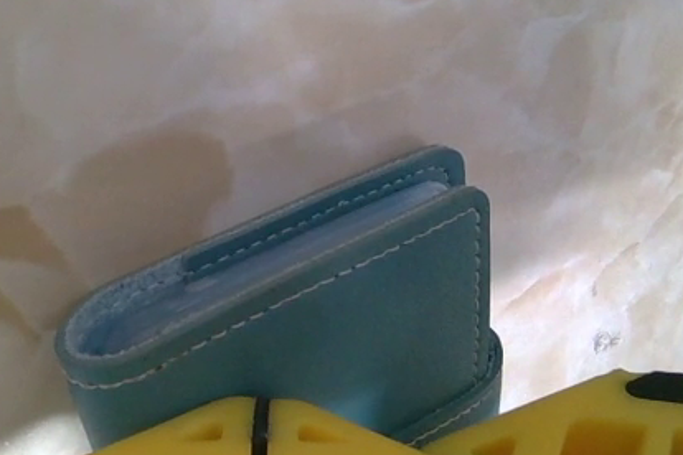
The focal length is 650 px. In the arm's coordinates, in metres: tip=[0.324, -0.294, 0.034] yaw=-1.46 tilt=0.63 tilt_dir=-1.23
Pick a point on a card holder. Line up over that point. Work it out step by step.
Card holder: at (307, 297)
Going straight down, the gripper lands at: (193, 369)
Gap right in the picture ≈ 0.007 m
Gap up in the picture ≈ 0.019 m
Picture right, in the arm's axes = (cos(yaw), sin(yaw)) = (cos(-1.46), sin(-1.46)) = (0.111, -0.994)
Picture up, in the arm's axes = (-sin(yaw), cos(yaw)) = (0.994, 0.111)
Move = gap right * picture right + gap up * picture up = 0.007 * (0.111, -0.994) + 0.019 * (0.994, 0.111) = (0.020, -0.005) m
Target = tip + move = (0.324, -0.294) + (0.020, -0.005) = (0.344, -0.299) m
Length of the move = sqrt(0.020^2 + (-0.005)^2) = 0.021 m
Lined up already (within 0.02 m)? 0.021 >= 0.02, so no
